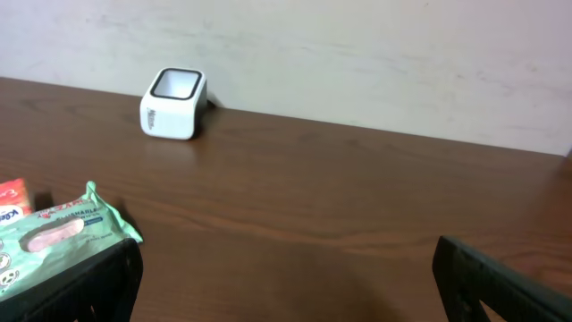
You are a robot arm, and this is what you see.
Q1. Tell me which of the spot at pixel (489,297) and the spot at pixel (338,190) is more distant from the lens. Answer in a sentence.
A1. Comparing the spot at pixel (489,297) with the spot at pixel (338,190), the object at greater depth is the spot at pixel (338,190).

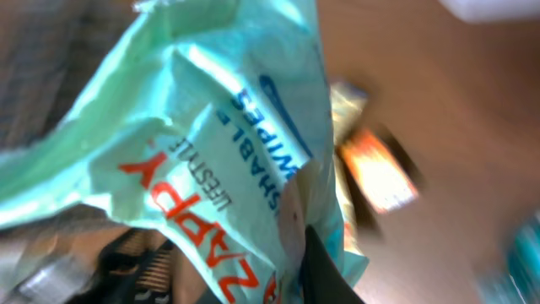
Q2. Tell me which of the spot at pixel (512,50) and the spot at pixel (386,19) is more distant from the lens. Answer in a sentence.
A2. Comparing the spot at pixel (512,50) with the spot at pixel (386,19), the object at greater depth is the spot at pixel (386,19).

